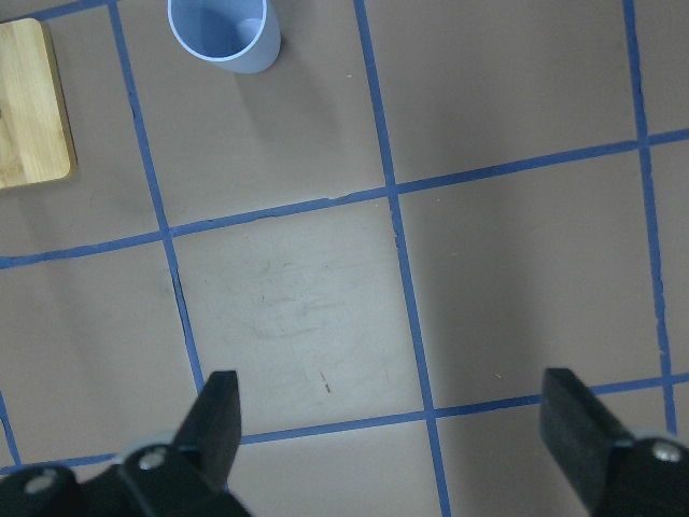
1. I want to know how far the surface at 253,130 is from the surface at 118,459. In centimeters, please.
39.8cm
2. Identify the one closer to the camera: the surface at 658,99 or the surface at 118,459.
The surface at 658,99
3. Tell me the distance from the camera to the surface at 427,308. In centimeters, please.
51.3cm
